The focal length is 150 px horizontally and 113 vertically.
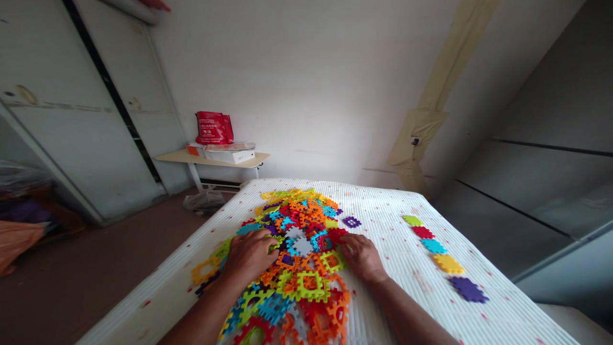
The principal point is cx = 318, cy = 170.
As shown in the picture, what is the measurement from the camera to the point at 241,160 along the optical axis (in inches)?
47.11

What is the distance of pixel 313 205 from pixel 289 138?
960 mm

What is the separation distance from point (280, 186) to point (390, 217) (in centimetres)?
48.5

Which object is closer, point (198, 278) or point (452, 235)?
point (198, 278)

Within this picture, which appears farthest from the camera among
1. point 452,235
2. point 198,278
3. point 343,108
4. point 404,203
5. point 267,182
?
point 343,108

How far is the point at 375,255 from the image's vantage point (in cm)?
33.2

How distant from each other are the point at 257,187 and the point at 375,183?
117.3 centimetres

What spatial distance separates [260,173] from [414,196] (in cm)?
127.2

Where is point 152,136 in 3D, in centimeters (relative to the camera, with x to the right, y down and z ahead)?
(-138.0, -37.2, 125.2)

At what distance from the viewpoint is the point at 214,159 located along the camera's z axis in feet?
3.808

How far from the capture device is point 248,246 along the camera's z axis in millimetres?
295

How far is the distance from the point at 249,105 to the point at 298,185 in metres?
1.030

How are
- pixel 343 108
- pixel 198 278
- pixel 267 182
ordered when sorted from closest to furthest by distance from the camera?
1. pixel 198 278
2. pixel 267 182
3. pixel 343 108

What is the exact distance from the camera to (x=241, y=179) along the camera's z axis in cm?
170.6

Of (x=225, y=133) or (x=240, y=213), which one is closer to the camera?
(x=240, y=213)

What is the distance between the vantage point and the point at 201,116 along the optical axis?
3.960ft

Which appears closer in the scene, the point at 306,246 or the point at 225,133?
the point at 306,246

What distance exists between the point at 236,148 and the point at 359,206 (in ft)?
3.850

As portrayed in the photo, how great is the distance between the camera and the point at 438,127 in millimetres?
1158

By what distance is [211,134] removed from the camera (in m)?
1.231

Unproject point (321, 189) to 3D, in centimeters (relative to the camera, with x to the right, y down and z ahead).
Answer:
(1.5, 12.0, 70.3)

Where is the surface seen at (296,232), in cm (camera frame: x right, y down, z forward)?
(-6.2, 22.8, 41.9)

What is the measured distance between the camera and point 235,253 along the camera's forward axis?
295 millimetres
